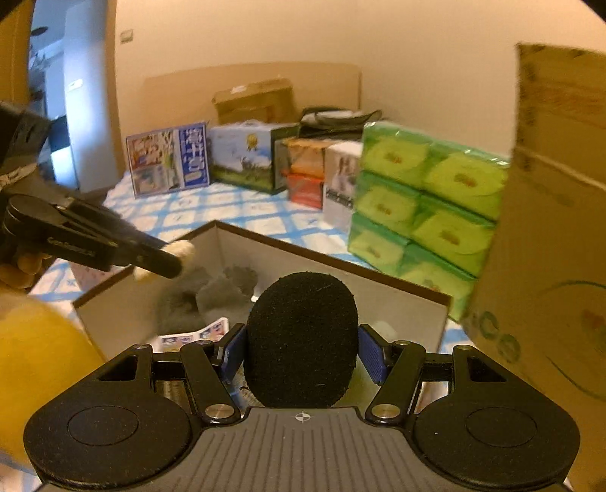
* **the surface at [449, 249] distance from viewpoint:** 374 millimeters
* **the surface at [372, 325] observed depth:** 326 millimeters
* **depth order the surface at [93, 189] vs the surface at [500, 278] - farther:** the surface at [93, 189]
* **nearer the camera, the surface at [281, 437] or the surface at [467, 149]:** the surface at [281, 437]
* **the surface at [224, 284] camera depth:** 366 millimeters
